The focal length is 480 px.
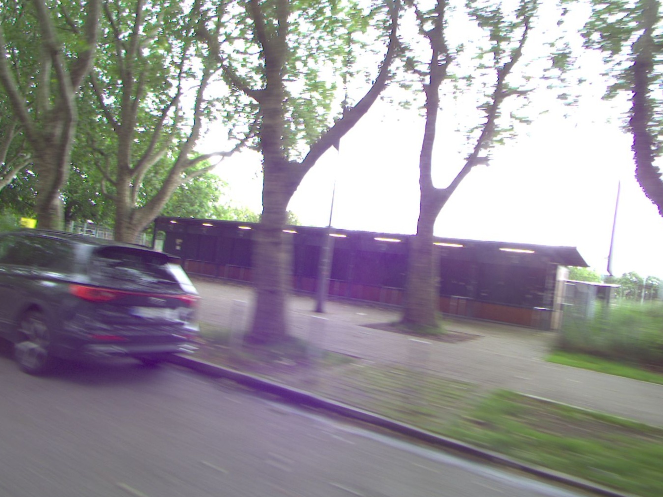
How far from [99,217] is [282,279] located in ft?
161

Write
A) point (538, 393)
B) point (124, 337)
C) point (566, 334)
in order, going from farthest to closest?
point (566, 334)
point (538, 393)
point (124, 337)

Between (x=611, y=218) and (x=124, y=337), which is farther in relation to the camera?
(x=611, y=218)

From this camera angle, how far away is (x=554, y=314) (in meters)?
19.8

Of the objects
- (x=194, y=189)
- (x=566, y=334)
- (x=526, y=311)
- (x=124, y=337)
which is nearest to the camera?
(x=124, y=337)

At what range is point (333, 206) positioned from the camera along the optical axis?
53.1ft

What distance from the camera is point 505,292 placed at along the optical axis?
20.9 meters

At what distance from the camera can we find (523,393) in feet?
24.2

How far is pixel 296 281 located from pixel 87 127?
12.5 meters

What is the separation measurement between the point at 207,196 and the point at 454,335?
32238 millimetres

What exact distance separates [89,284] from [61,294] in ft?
1.23

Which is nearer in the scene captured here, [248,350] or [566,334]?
[248,350]

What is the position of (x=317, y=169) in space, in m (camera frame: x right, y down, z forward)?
(-0.23, -1.28, 8.36)

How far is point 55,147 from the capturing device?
40.0 feet

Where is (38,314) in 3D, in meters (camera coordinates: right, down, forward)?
(-3.52, 0.77, 5.84)

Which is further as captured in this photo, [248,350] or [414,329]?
[414,329]

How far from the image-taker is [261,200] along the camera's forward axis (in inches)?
323

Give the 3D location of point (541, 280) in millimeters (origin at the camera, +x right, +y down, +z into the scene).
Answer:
(8811, 1293, 20138)

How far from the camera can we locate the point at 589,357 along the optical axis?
486 inches

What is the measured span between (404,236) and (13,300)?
16840 millimetres

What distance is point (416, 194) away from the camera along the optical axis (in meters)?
14.3

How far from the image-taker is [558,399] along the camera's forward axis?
24.0ft

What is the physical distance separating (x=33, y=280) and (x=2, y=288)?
621 millimetres
